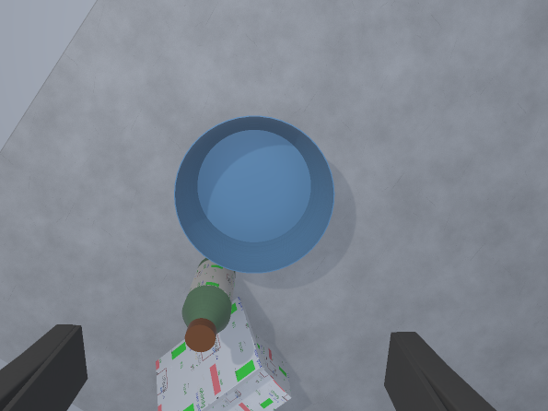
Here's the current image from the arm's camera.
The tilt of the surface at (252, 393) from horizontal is 0 degrees.
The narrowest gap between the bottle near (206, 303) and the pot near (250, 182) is 15 mm.
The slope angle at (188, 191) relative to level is 76 degrees.
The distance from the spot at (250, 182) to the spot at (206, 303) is 170 mm.
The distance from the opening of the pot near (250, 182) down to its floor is 69 mm.
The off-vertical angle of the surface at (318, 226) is 10 degrees.
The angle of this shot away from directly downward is 13 degrees.
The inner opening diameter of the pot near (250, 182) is 177 mm.
